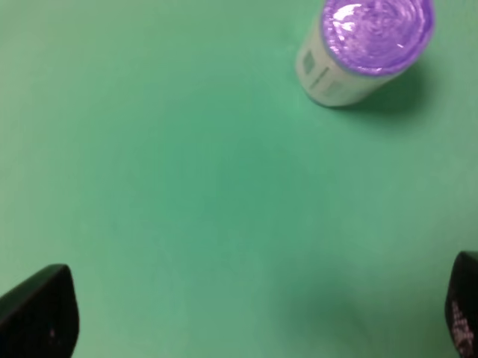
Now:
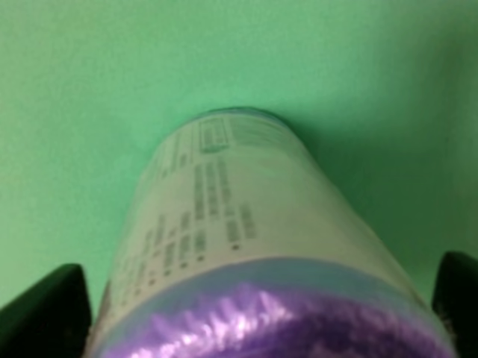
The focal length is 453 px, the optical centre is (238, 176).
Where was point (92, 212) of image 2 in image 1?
[263, 73]
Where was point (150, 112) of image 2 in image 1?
[300, 27]
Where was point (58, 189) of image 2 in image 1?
[250, 59]
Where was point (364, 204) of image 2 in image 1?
[400, 90]
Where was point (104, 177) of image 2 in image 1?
[273, 56]
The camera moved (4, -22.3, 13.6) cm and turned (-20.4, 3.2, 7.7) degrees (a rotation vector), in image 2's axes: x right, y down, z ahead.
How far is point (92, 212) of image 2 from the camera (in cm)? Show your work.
In image 1: (263, 73)
Lens distortion: small
Without the rotation = (263, 73) rotated by (20.4, -3.2, -7.7) degrees = (211, -121)
Shift in y = -121 - 212 = -333 px
Pixels from centre = -121 - 176 = -297 px
Depth = (focal length * move down - pixels from centre * move ahead) / shift = (453 * (-22.3) - (-297) * 13.6) / (-333) = (-10101.9 - (-4039.2)) / (-333) = -6062.7 / (-333) = 18.2 cm
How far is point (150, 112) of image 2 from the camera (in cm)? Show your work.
In image 1: (300, 27)
Lens distortion: small
Without the rotation = (300, 27) rotated by (20.4, -3.2, -7.7) degrees = (248, -191)
Shift in y = -191 - 112 = -303 px
Pixels from centre = -191 - 176 = -367 px
Depth = (focal length * move down - pixels from centre * move ahead) / shift = (453 * (-22.3) - (-367) * 13.6) / (-303) = (-10101.9 - (-4991.2)) / (-303) = -5110.7 / (-303) = 16.9 cm
